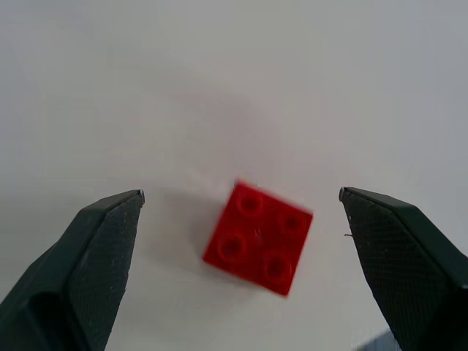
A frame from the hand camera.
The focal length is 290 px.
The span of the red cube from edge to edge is 0.031 m.
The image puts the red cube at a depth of 0.103 m.
